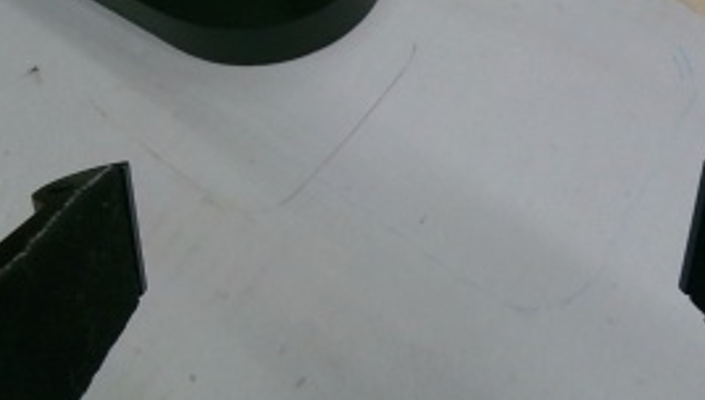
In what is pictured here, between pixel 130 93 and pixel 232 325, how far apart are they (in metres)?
0.139

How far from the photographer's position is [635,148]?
10.96 inches

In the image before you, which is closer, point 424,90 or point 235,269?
point 235,269

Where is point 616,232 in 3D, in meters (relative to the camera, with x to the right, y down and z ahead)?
(0.120, 0.015, 0.261)

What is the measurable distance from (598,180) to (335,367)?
15.0cm

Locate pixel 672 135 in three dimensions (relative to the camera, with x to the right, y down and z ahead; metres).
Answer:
(0.158, -0.032, 0.281)

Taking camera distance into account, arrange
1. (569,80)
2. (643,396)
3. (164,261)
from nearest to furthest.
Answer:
(643,396)
(164,261)
(569,80)

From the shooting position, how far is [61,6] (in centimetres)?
32.7

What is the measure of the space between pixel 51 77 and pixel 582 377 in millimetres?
301

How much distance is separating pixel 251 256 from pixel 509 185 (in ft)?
0.410

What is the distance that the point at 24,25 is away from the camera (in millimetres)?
322

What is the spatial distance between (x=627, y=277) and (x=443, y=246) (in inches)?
3.18

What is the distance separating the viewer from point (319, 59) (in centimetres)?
30.7

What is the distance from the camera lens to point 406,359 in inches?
9.52

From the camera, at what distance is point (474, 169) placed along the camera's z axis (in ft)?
0.906

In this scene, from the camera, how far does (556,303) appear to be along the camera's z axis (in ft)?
0.817

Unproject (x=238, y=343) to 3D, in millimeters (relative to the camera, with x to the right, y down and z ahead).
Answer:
(-48, 60, 246)

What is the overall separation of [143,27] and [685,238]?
0.971 ft

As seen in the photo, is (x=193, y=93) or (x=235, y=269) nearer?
(x=235, y=269)

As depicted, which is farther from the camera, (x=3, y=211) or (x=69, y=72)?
(x=69, y=72)

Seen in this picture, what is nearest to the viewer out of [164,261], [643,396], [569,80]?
[643,396]

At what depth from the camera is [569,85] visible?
29.5 cm

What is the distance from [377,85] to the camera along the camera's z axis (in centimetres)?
29.8
